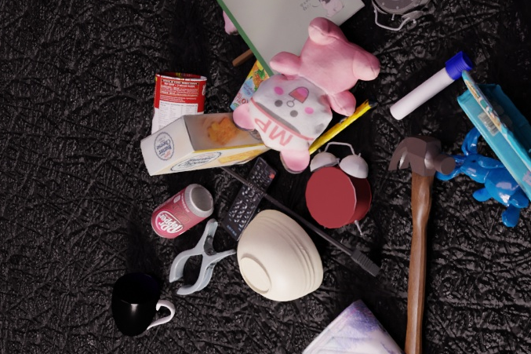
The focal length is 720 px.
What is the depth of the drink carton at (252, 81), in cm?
116.4
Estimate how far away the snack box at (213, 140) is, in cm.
111.0
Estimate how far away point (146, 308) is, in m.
1.302
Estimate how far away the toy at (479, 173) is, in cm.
93.0
